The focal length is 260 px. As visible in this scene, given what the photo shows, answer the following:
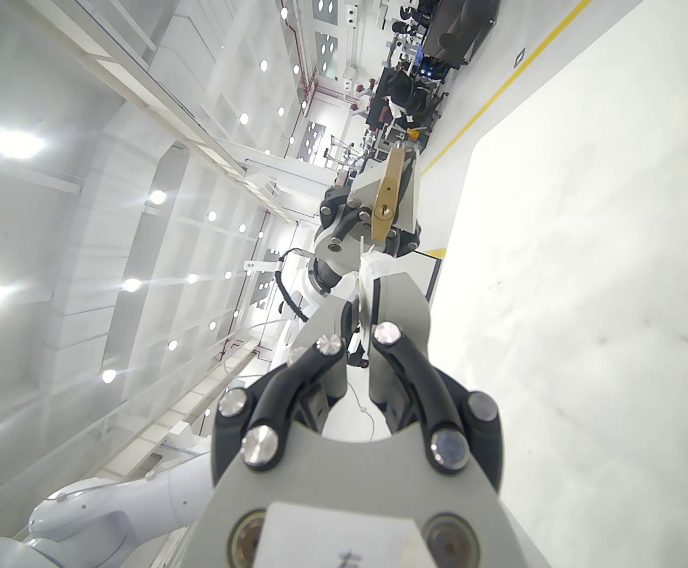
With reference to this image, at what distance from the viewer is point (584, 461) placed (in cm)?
20.6

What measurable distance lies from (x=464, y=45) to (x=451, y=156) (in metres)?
1.678

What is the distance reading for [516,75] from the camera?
2.030m

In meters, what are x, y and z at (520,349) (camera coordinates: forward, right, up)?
(0.321, 0.225, -0.105)

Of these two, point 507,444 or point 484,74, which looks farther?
point 484,74

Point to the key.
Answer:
(362, 268)

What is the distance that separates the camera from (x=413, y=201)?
168 mm

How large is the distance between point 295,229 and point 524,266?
6.394 m

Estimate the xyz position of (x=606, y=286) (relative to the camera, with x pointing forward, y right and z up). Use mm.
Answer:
(237, 254, -19)

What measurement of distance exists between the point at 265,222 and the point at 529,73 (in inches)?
227.03

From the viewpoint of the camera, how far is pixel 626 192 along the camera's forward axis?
0.782 feet

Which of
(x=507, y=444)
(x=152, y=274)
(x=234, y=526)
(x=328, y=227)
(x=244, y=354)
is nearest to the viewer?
(x=234, y=526)

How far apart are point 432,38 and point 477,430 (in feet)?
15.400

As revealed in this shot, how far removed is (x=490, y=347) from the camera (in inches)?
14.88

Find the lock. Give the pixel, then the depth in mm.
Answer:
[387,194], 152 mm

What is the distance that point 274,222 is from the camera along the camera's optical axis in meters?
6.523

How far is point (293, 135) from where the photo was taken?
19.607 ft

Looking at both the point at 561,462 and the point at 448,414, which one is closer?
the point at 448,414

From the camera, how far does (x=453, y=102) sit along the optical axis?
365.6 centimetres
